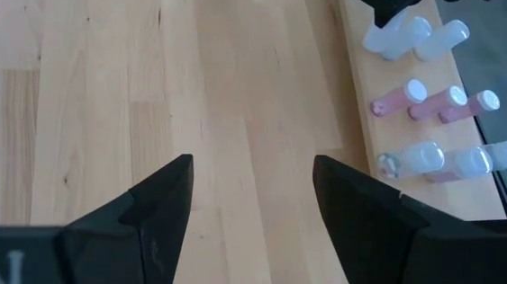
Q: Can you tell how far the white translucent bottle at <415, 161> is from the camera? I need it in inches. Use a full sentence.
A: From the viewpoint of this photo, the white translucent bottle at <415, 161> is 12.3 inches away.
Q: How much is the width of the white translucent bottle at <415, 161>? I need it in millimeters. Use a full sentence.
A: To fit around the white translucent bottle at <415, 161>, the fingers should spread 32 millimeters.
